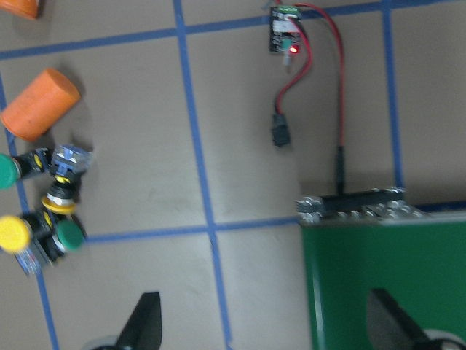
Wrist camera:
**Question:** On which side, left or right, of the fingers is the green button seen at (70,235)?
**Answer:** left

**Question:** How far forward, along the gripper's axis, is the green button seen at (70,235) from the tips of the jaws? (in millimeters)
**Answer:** 261 millimeters

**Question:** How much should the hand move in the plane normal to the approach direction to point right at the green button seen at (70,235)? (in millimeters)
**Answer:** left: 223 millimeters; down: 47 millimeters

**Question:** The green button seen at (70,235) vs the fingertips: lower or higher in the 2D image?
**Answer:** higher

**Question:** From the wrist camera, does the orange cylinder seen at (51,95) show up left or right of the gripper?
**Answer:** left

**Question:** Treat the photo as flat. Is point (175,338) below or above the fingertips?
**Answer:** below

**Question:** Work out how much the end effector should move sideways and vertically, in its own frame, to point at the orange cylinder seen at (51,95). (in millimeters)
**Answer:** left: 227 millimeters; up: 124 millimeters

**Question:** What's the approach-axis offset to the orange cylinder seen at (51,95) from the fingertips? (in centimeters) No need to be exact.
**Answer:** 24 centimeters

